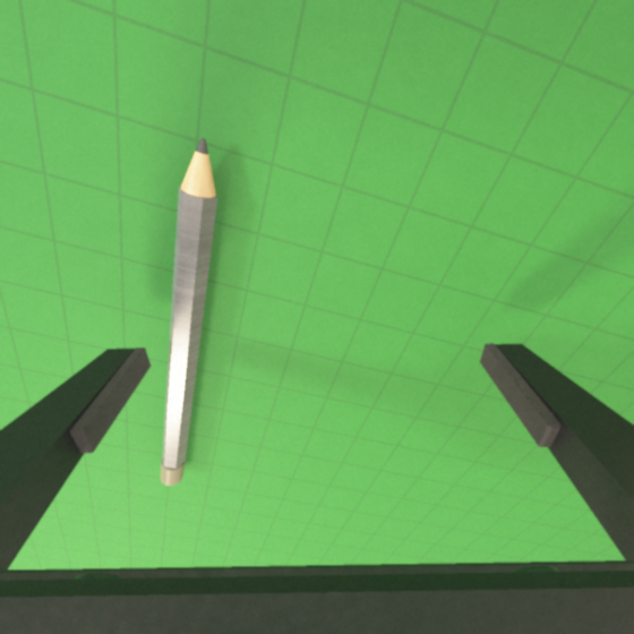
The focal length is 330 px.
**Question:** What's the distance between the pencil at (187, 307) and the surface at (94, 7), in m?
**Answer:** approx 0.057 m

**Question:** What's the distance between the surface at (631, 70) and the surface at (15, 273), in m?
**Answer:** approx 0.142 m

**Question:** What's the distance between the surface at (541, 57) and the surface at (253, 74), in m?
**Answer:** approx 0.053 m

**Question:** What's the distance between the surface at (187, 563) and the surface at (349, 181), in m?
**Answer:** approx 0.204 m

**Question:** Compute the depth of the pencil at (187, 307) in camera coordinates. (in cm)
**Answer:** Maybe 8.2 cm.

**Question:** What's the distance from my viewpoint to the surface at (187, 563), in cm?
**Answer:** 17.6 cm or so.

